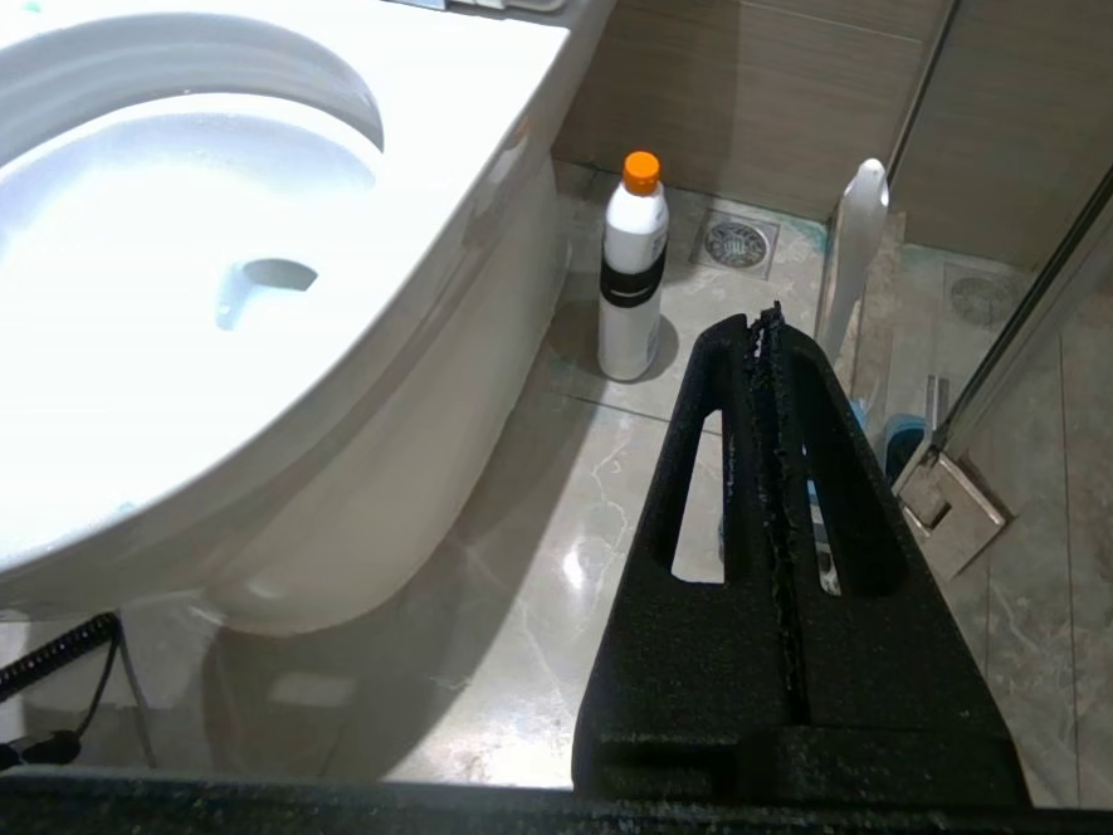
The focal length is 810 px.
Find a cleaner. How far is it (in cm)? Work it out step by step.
Pixel: (634, 267)
Edge pixels: (599, 263), (665, 268)
Apparent size = sqrt((665 - 599)^2 + (268 - 263)^2) = 66 px
Real size ≈ 6.3 cm
Depth = focal length * real size / apparent size = 810 * 6.3 / 66 = 77.3 cm
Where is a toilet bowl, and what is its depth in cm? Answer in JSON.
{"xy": [105, 293], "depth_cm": 57.7}
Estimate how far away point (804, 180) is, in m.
1.021
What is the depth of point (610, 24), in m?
0.947
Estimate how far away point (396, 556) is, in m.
0.724
